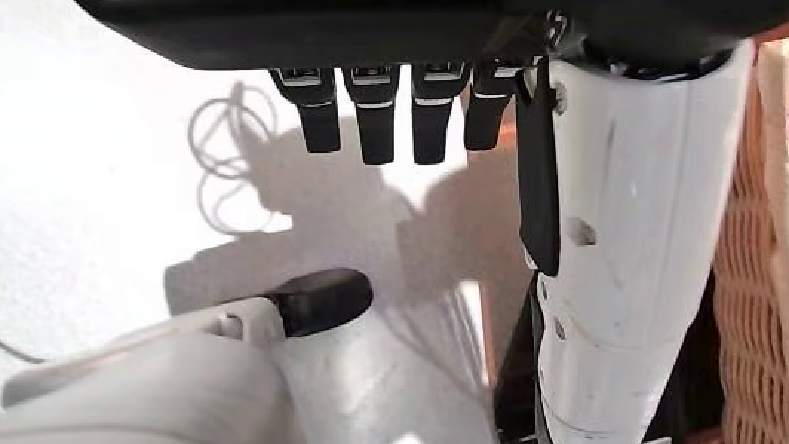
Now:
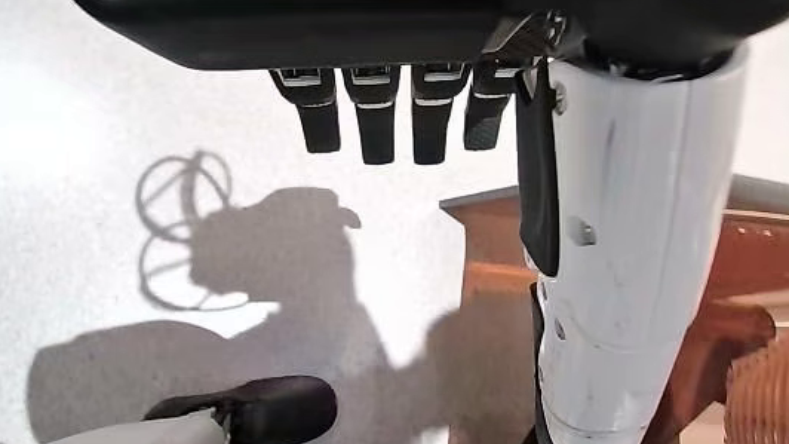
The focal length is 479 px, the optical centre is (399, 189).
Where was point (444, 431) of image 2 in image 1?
[473, 285]
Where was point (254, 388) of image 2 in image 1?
[296, 283]
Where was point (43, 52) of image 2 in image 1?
[1, 18]
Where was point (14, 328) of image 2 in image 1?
[69, 277]
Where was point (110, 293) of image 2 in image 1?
[142, 229]
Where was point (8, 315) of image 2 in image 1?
[59, 267]
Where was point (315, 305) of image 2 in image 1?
[330, 200]
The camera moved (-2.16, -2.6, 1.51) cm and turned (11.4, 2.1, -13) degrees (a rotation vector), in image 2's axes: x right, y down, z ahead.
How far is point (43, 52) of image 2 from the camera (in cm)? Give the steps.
In image 1: (1, 18)
Lens distortion: small
With the camera's turn undone = (1, 18) rotated by (-11.4, -2.1, 13) degrees = (35, 33)
Parallax in y = 33 - 52 = -19 px
Pixels from centre = 33 - 189 = -156 px
Depth = (focal length * move down - pixels from centre * move ahead) / parallax = (479 * (-2.6) - (-156) * 1.51) / (-19) = (-1245.4 - (-235.56)) / (-19) = -1009.84 / (-19) = 53.1 cm
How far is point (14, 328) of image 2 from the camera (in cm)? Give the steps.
In image 1: (69, 277)
Lens distortion: small
With the camera's turn undone = (69, 277) rotated by (-11.4, -2.1, 13) degrees = (4, 297)
Parallax in y = 297 - 328 = -31 px
Pixels from centre = 297 - 189 = 108 px
Depth = (focal length * move down - pixels from centre * move ahead) / parallax = (479 * (-2.6) - 108 * 1.51) / (-31) = (-1245.4 - 163.08) / (-31) = -1408.48 / (-31) = 45.4 cm
